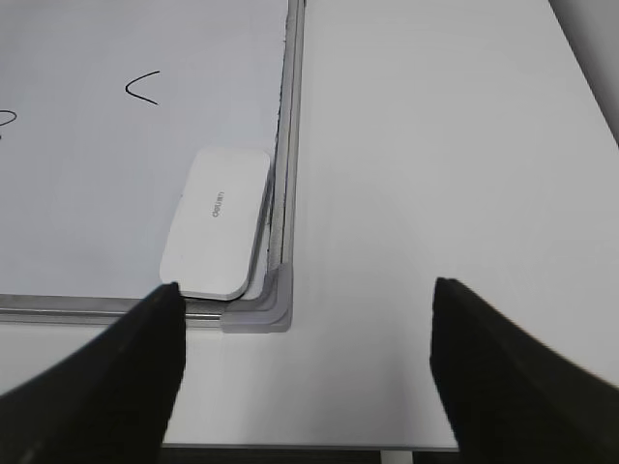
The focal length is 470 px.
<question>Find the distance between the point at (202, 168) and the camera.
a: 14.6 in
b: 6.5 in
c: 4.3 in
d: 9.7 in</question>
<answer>a: 14.6 in</answer>
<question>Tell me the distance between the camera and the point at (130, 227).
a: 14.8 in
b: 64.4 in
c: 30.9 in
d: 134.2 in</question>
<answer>a: 14.8 in</answer>
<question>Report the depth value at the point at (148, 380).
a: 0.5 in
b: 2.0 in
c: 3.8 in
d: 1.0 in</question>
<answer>c: 3.8 in</answer>
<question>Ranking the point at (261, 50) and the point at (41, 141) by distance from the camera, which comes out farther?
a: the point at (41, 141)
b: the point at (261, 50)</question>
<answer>b: the point at (261, 50)</answer>
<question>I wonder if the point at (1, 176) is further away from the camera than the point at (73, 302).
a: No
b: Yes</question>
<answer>b: Yes</answer>
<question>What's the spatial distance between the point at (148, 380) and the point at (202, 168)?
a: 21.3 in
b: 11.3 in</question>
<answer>b: 11.3 in</answer>
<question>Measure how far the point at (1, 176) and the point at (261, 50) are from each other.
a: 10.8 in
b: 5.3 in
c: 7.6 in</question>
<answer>a: 10.8 in</answer>
